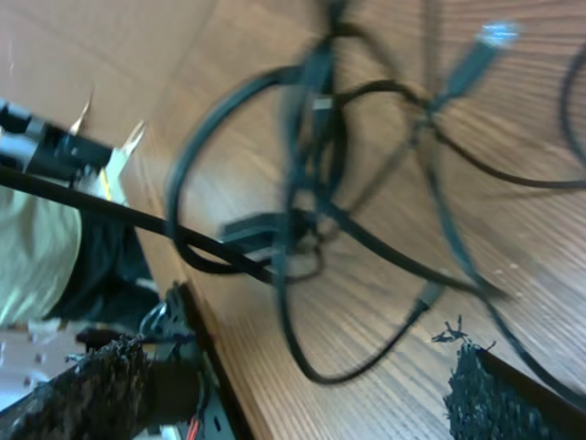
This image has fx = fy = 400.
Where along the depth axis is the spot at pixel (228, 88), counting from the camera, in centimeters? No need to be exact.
62 centimeters
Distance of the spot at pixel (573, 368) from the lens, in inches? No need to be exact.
9 inches
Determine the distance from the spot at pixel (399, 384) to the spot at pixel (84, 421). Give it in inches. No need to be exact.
11 inches
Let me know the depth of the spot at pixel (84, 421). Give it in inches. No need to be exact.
3 inches
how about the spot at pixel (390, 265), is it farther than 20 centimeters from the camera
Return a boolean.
true
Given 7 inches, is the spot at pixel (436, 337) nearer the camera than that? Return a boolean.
false
